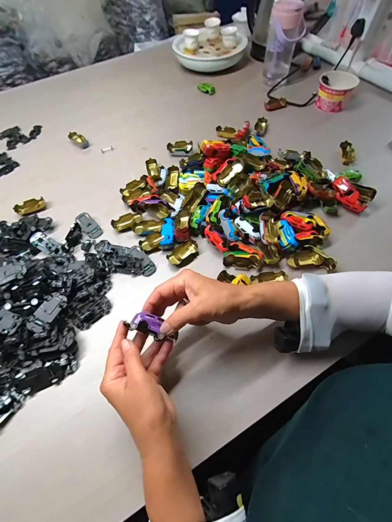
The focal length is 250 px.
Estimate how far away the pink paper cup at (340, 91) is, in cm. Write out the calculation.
Opposite edges: (319, 82), (359, 82)
Actual size: about 10.6 cm
Size in the image = 359 - 319 = 40 px
Depth = focal length * actual size / size in the image = 250 * 10.6 / 40 = 66.2 cm
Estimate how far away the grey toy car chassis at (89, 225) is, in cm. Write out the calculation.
Opposite edges: (78, 215), (99, 237)
Actual size: about 6.4 cm
Size in the image = sqrt((99 - 78)^2 + (237 - 215)^2) = 30 px
Depth = focal length * actual size / size in the image = 250 * 6.4 / 30 = 53.3 cm
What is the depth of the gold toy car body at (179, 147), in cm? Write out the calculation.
Opposite edges: (166, 148), (193, 146)
Actual size: about 6.8 cm
Size in the image = sqrt((193 - 166)^2 + (148 - 146)^2) = 27 px
Depth = focal length * actual size / size in the image = 250 * 6.8 / 27 = 63.0 cm
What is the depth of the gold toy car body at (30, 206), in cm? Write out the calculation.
Opposite edges: (14, 211), (46, 202)
Actual size: about 7.5 cm
Size in the image = sqrt((46 - 14)^2 + (211 - 202)^2) = 33 px
Depth = focal length * actual size / size in the image = 250 * 7.5 / 33 = 56.8 cm
